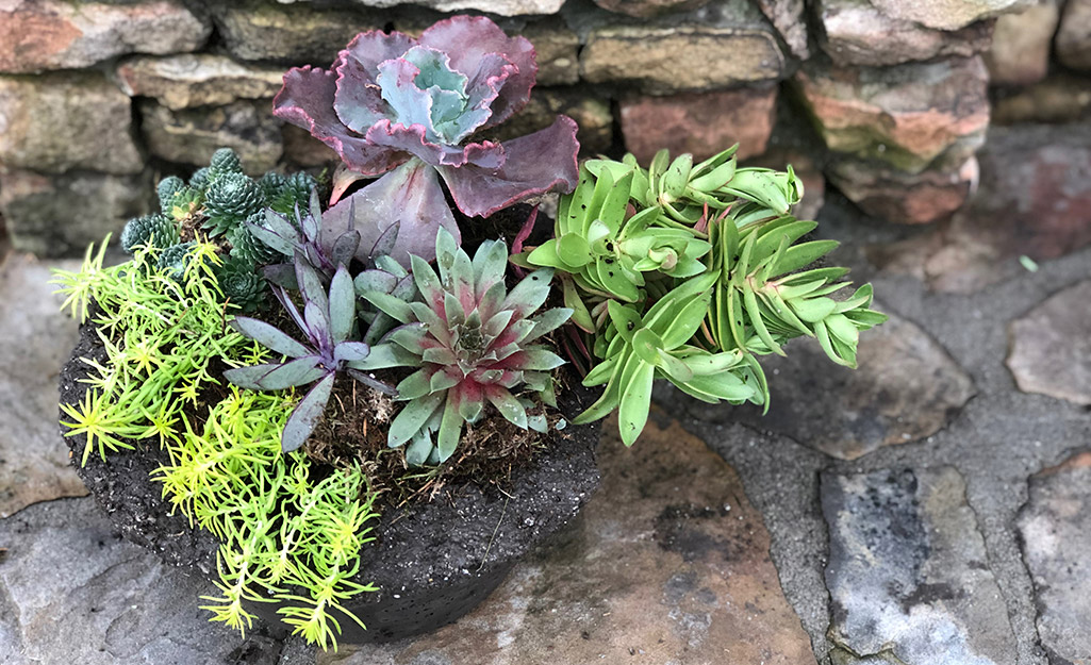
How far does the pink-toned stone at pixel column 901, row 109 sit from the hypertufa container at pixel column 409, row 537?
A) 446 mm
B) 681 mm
A
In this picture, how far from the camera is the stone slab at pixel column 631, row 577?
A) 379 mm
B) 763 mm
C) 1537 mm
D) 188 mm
B
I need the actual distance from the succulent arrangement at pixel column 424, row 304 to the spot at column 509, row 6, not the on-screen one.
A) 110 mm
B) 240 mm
B
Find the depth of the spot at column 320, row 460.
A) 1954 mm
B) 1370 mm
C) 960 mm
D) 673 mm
D
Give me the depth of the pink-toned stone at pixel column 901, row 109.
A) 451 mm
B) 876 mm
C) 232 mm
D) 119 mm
B
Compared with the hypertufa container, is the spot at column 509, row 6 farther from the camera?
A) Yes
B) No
A
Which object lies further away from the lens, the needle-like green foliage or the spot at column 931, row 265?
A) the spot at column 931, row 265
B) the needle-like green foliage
A
